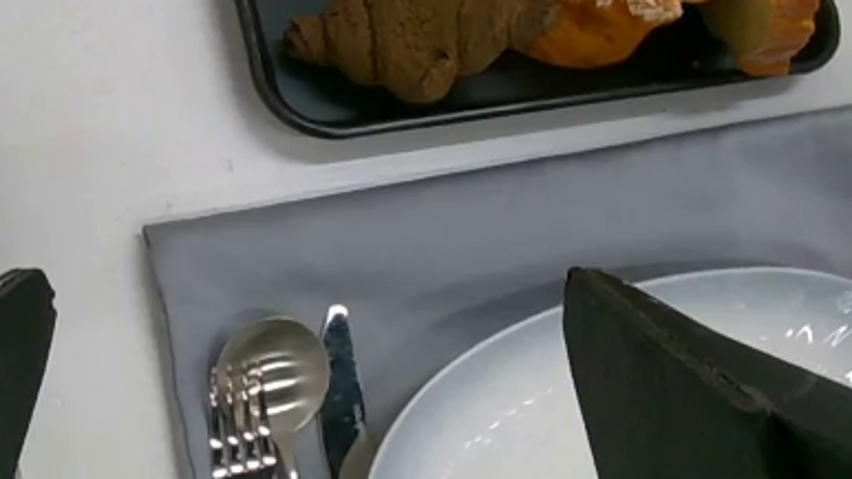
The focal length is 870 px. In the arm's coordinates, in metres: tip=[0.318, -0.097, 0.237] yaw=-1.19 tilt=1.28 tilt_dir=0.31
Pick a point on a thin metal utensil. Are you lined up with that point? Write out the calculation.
Thin metal utensil: pixel (243, 451)
Where the gripper would land if lowered vertically: (200, 430)
Error right in the image ~ 0.017 m
Error up in the image ~ -0.008 m
Image right, in the arm's axes = (cos(yaw), sin(yaw)) = (cos(-1.19), sin(-1.19)) = (0.372, -0.928)
Image up, in the arm's axes = (-sin(yaw), cos(yaw)) = (0.928, 0.372)
Move = error right * image right + error up * image up = 0.017 * (0.372, -0.928) + (-0.008) * (0.928, 0.372) = (-0.001, -0.019) m
Target = tip + move = (0.318, -0.097) + (-0.001, -0.019) = (0.317, -0.116) m
Distance to move = sqrt((-0.001)**2 + (-0.019)**2) = 0.019 m
Lined up (within 0.02 m)? 0.019 < 0.02, so yes
